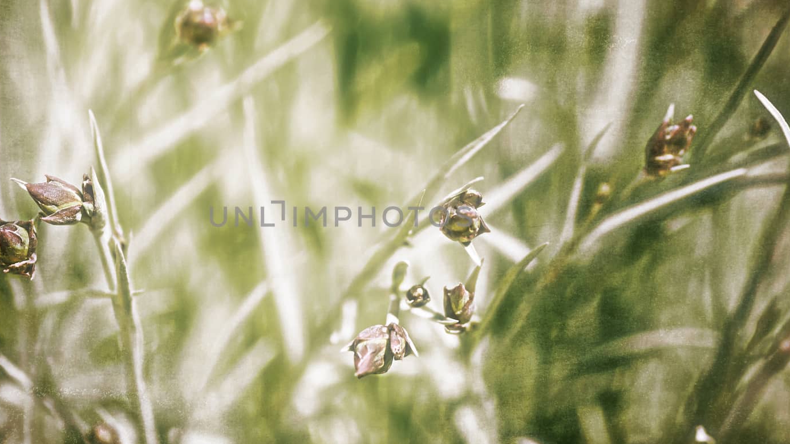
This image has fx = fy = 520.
Guess how far the cluster of buds at pixel x=53, y=212 is from the lens. (in meters) A rough figure will do. Roughly 0.05m
What is the depth value of the brownish flower bud at pixel x=380, y=349 (meters)? A rough figure will do. Roughly 0.05m
What distance separates the narrow leaf at pixel x=506, y=288 from the camera (meters)? A rough figure will do. Roughly 0.06m
What is the distance between the camera and the dried seed pod at pixel x=56, y=200 (meters)? A rough figure will do. Roughly 0.05m
Let me check the distance from the narrow leaf at pixel x=506, y=288 to the dried seed pod at pixel x=56, y=200. (in meters) A rough figure will do. Roughly 0.05m
Depth estimate for the grass blade at pixel x=275, y=247, please. (in meters) A rough figure will do. Roughly 0.06m
Any idea how far the grass blade at pixel x=275, y=247 is from the cluster of buds at pixel x=53, y=212 (meters)? A rough figure will do. Roughly 0.02m
